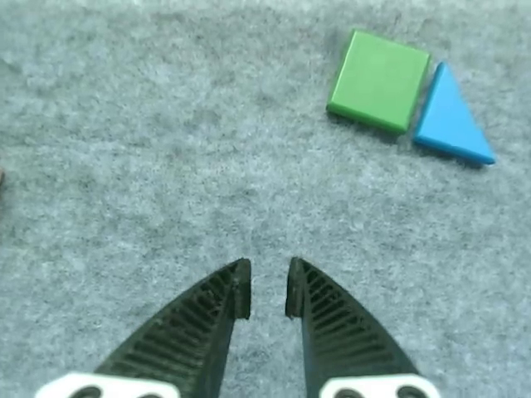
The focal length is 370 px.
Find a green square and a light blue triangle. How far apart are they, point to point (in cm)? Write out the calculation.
Green square: pixel (379, 80), depth ≈ 16.0 cm
Light blue triangle: pixel (448, 116), depth ≈ 16.2 cm
Difference across the image ≈ 3.4 cm
Depth difference = 16.2 − 16.0 = 0.2 cm
Distance = √(difference across the image² + depth difference²) = √(3.4² + 0.2²) = 3.4 cm
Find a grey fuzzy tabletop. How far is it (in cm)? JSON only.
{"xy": [125, 124], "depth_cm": 16.8}
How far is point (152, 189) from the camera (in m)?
0.165
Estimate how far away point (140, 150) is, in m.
0.166
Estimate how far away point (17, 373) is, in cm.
15.8
